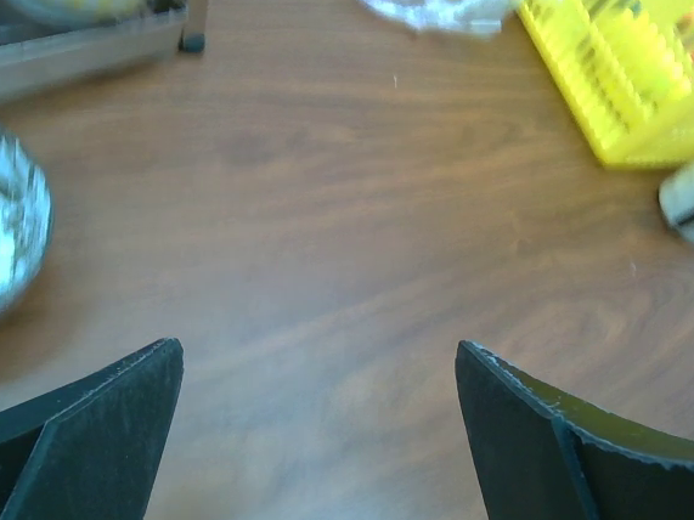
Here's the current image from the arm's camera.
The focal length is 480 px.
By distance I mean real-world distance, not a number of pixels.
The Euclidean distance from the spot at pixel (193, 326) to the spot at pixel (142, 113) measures 150 mm.
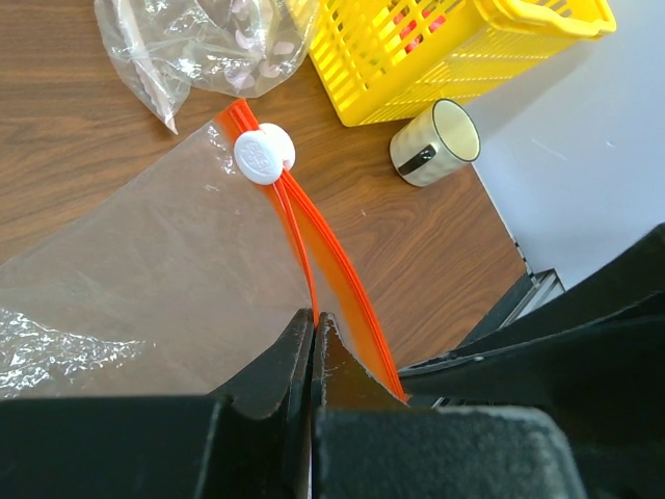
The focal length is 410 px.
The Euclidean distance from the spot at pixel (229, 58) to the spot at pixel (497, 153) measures 482 mm.
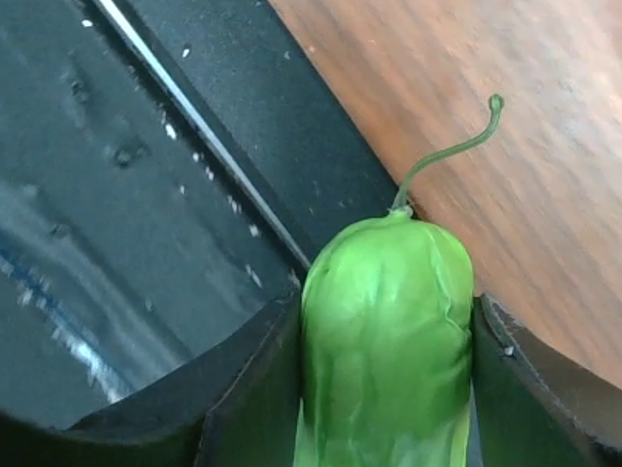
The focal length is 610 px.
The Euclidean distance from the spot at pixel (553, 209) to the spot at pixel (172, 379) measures 112 mm.
